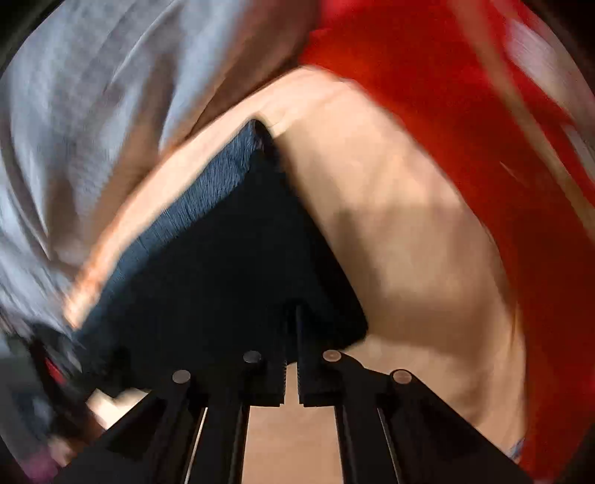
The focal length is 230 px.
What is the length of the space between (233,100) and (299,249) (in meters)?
0.18

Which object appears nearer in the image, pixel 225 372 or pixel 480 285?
pixel 225 372

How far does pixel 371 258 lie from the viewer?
0.13 meters

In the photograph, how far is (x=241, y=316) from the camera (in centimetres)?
15.4

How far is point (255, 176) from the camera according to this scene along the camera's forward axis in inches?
6.36

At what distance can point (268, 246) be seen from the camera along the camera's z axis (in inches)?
5.90

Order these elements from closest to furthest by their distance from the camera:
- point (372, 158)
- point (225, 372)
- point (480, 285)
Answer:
point (225, 372) → point (480, 285) → point (372, 158)

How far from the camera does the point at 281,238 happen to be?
14.6cm

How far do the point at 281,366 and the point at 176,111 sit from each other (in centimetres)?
23.7

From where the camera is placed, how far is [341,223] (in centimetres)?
14.3

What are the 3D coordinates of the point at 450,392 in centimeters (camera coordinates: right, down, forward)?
(9.8, 8.9, 9.8)

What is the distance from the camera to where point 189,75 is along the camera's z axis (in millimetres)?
144

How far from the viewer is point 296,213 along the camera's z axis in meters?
0.15

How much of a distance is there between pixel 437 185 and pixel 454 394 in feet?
0.44

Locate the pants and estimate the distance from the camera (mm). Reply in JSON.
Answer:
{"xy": [224, 261], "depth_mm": 166}

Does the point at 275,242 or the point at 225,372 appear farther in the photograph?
the point at 275,242

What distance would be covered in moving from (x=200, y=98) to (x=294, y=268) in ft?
0.59

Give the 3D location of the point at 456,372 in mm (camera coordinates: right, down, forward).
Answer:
(100, 75, 100)

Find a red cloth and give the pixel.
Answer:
(465, 112)
